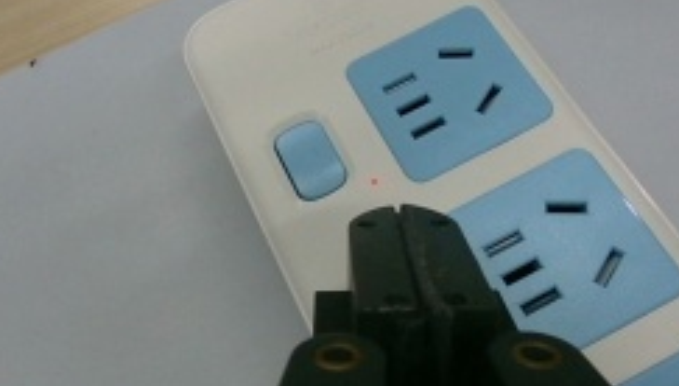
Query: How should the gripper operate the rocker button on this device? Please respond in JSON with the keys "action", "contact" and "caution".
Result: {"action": "press one end of the rocker until it tilts", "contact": "closed fingertips", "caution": "use gentle force and keep the fingertips away from the socket slots"}
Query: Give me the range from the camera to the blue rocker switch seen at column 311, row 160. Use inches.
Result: 5.1
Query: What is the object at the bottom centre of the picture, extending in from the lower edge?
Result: A black robotic gripper
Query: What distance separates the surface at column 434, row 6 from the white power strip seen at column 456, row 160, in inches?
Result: 1.6
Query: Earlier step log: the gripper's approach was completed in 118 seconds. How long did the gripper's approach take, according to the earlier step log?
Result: 118 seconds
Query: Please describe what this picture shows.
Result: A black gripper is positioned over a white power strip with light blue socket panels and a light blue rocker switch, resting on a grey surface.
